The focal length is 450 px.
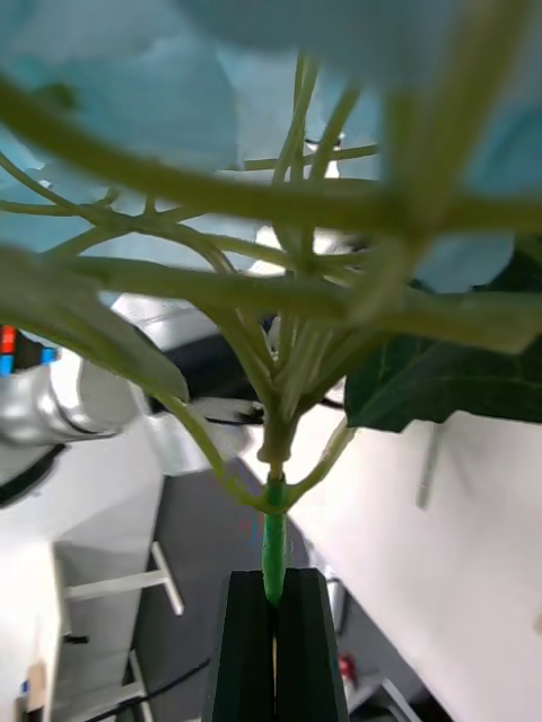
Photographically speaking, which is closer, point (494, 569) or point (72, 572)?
point (494, 569)

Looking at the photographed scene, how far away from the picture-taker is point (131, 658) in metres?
3.531

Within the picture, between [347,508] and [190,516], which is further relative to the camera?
[190,516]

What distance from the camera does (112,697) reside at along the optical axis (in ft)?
11.133

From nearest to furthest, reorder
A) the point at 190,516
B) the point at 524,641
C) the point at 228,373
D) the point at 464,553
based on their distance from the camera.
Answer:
1. the point at 228,373
2. the point at 524,641
3. the point at 464,553
4. the point at 190,516

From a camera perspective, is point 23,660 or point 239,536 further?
point 23,660

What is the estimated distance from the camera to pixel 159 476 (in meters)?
3.025

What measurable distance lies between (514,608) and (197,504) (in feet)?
8.007

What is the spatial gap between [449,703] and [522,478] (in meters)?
0.210

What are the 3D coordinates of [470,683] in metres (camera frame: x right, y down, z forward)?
(0.168, 0.264, 0.360)

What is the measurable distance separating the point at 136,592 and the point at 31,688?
2.721ft

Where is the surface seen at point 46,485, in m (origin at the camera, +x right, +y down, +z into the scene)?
(-1.291, 0.729, 2.605)

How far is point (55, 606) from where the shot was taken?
2.489 metres

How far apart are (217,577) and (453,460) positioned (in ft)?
7.464

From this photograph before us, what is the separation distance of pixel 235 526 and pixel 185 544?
67.7 cm

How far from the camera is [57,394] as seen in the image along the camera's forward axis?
0.332 meters

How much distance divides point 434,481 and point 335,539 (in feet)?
0.525

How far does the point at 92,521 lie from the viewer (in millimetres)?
2877

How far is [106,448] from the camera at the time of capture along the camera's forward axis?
106.83 inches

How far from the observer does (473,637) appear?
0.360m

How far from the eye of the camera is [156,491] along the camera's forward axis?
3.057 m

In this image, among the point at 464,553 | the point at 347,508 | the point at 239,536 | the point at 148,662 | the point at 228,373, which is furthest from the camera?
the point at 148,662

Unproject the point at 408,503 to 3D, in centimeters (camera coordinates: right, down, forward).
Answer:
(13.7, 13.5, 42.3)
